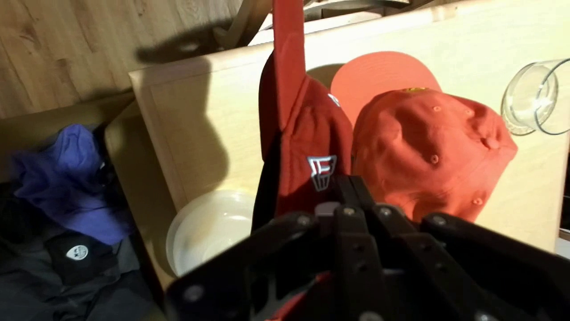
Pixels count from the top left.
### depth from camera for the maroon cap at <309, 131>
17.6 cm.

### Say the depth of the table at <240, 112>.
54.4 cm.

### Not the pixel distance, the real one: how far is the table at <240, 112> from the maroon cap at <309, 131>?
38.4 cm.

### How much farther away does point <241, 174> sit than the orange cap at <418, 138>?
23.0 cm.

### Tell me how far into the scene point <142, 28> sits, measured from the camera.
118.6 cm.

